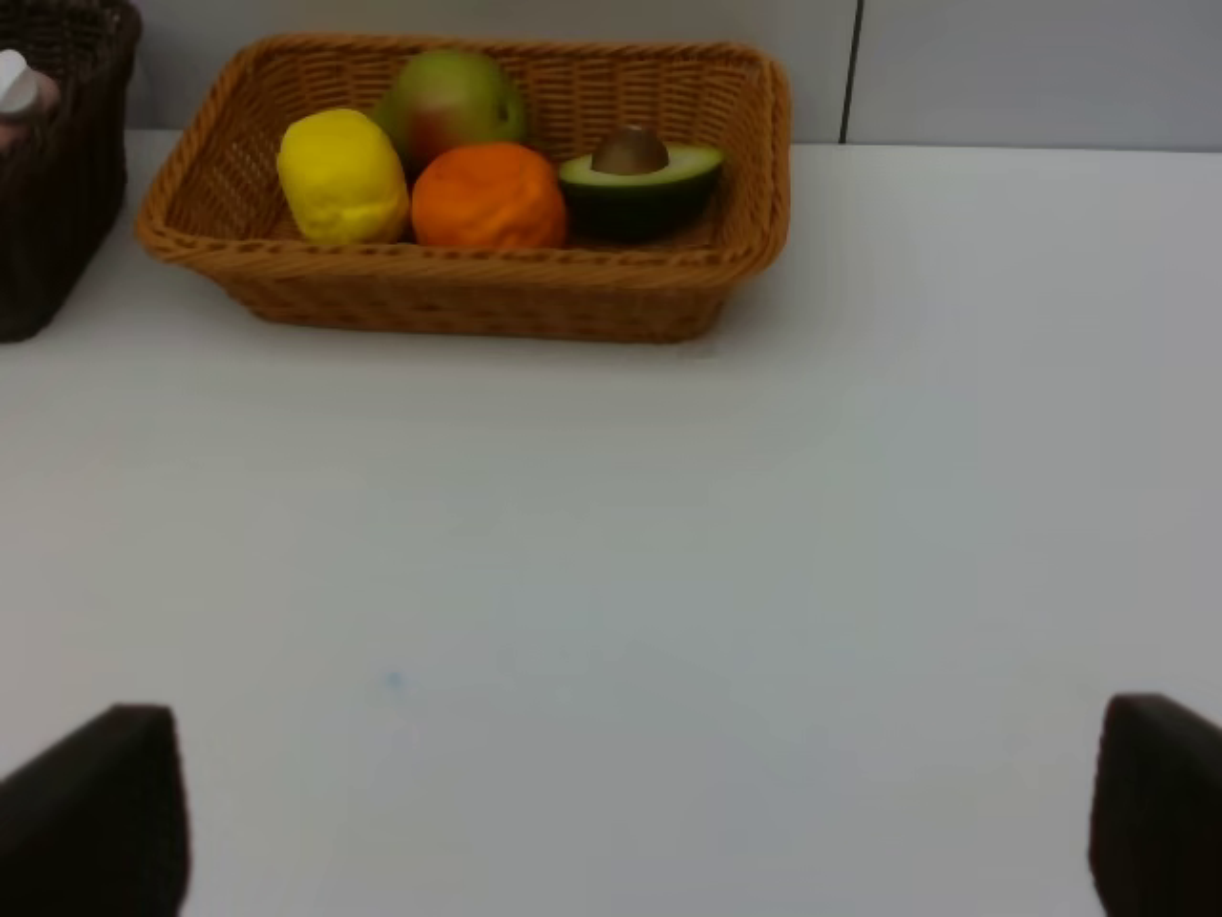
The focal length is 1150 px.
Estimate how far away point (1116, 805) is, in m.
0.116
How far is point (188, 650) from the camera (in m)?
0.452
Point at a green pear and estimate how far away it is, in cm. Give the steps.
Position in the image: (451, 100)
Opposite edges: (379, 123), (514, 84)
Span in pixels = √((514 - 379)² + (123 - 84)²) = 141 px
Real span ≈ 7.3 cm
Depth = focal length · real span / span in pixels = 1150 · 7.3 / 141 = 59.5 cm
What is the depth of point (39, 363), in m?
0.569
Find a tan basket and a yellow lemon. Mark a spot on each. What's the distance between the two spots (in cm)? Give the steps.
Tan basket: at (214, 214), depth ≈ 57.0 cm
Yellow lemon: at (337, 163), depth ≈ 54.7 cm
Gap in the image plane ≈ 6.8 cm
Depth gap = 57.0 - 54.7 = 2.3 cm
Total distance = √(gap in the image plane² + depth gap²) = √(6.8² + 2.3²) = 7.2 cm
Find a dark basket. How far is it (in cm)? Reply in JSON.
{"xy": [65, 176], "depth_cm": 55.6}
